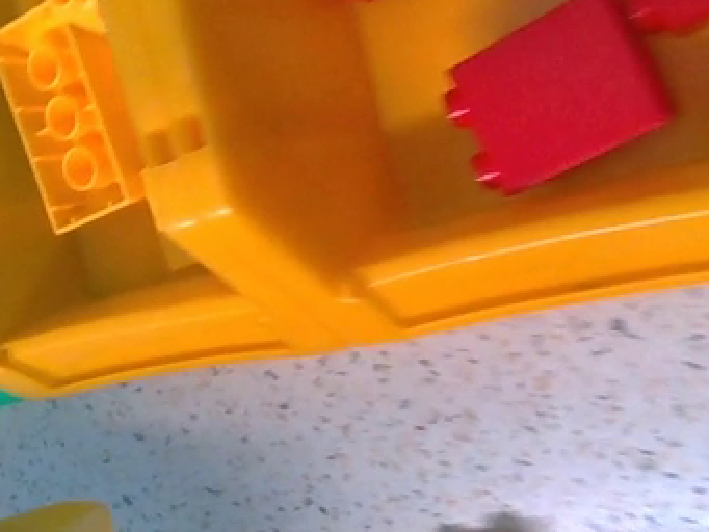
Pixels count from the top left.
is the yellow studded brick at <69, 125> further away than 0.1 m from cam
Yes.
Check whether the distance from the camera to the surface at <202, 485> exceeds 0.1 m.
Yes.
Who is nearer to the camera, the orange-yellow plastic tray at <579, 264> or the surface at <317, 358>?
The orange-yellow plastic tray at <579, 264> is closest.
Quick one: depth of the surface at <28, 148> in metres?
0.254 m.
